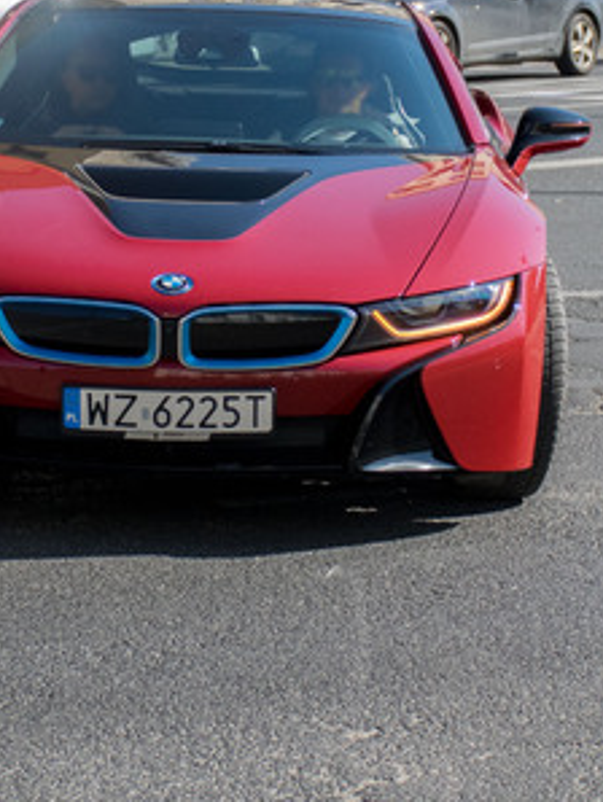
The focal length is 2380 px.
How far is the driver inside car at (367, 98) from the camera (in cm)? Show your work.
Edge pixels: (299, 136), (421, 136)
Real size ≈ 35.6 cm
Size in pixels = 421 − 299 = 122 px
Depth = focal length × real size / size in pixels = 2380 × 35.6 / 122 = 694.5 cm
